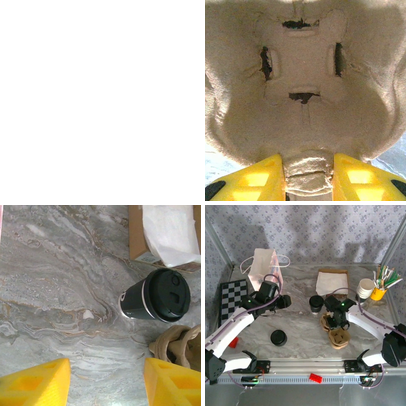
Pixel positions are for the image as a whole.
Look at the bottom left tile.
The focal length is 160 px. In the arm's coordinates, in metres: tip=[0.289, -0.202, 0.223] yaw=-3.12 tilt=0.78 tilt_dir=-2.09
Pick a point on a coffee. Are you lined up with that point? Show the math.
Coffee: pixel (157, 295)
Going straight down, the gripper lands at: (51, 348)
Error right in the image: about 0.125 m
Error up in the image: about 0.077 m
Image right, in the arm's axes = (cos(yaw), sin(yaw)) = (cos(-3.12), sin(-3.12)) = (-1.000, -0.022)
Image up, in the arm's axes = (-sin(yaw), cos(yaw)) = (0.022, -1.000)
Move = error right * image right + error up * image up = 0.125 * (-1.000, -0.022) + 0.077 * (0.022, -1.000) = (-0.123, -0.080) m
Target = tip + move = (0.289, -0.202) + (-0.123, -0.080) = (0.166, -0.282) m
Length of the move = sqrt((-0.123)^2 + (-0.080)^2) = 0.147 m
Lined up (within 0.02 m)? 0.147 >= 0.02, so no
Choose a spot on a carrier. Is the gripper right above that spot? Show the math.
Carrier: pixel (190, 345)
Going straight down, the gripper lands at: (51, 348)
Error right in the image: about 0.271 m
Error up in the image: about 0.001 m
Image right, in the arm's axes = (cos(yaw), sin(yaw)) = (cos(-3.12), sin(-3.12)) = (-1.000, -0.022)
Image up, in the arm's axes = (-sin(yaw), cos(yaw)) = (0.022, -1.000)
Move = error right * image right + error up * image up = 0.271 * (-1.000, -0.022) + 0.001 * (0.022, -1.000) = (-0.271, -0.007) m
Target = tip + move = (0.289, -0.202) + (-0.271, -0.007) = (0.018, -0.209) m
Length of the move = sqrt((-0.271)^2 + (-0.007)^2) = 0.271 m
Lined up (within 0.02 m)? 0.271 >= 0.02, so no
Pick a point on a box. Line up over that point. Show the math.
Box: pixel (165, 230)
Going straight down, the gripper lands at: (51, 348)
Error right in the image: about 0.246 m
Error up in the image: about 0.275 m
Image right, in the arm's axes = (cos(yaw), sin(yaw)) = (cos(-3.12), sin(-3.12)) = (-1.000, -0.022)
Image up, in the arm's axes = (-sin(yaw), cos(yaw)) = (0.022, -1.000)
Move = error right * image right + error up * image up = 0.246 * (-1.000, -0.022) + 0.275 * (0.022, -1.000) = (-0.240, -0.280) m
Target = tip + move = (0.289, -0.202) + (-0.240, -0.280) = (0.049, -0.482) m
Length of the move = sqrt((-0.240)^2 + (-0.280)^2) = 0.369 m
Lined up to begin with (within 0.02 m)? 0.369 >= 0.02, so no
